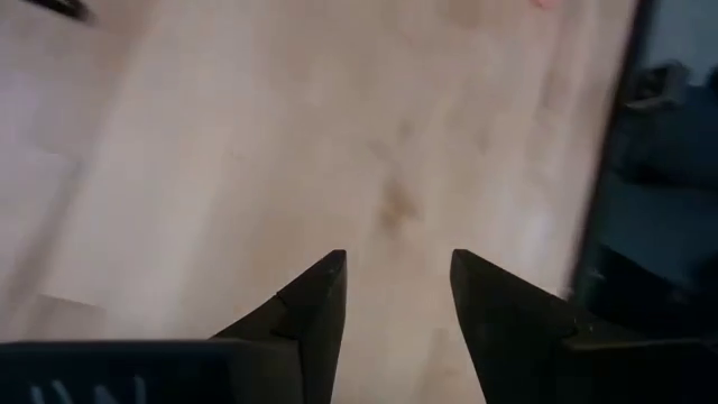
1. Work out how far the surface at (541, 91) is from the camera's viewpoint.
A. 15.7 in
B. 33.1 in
A
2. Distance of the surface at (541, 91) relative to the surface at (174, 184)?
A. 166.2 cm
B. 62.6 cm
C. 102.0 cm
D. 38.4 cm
D
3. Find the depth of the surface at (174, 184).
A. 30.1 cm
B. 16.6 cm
A
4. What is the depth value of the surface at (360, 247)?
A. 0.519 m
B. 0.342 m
B
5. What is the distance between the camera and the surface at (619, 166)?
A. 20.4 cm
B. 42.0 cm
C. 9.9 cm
B
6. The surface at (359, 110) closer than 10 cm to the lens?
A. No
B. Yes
A
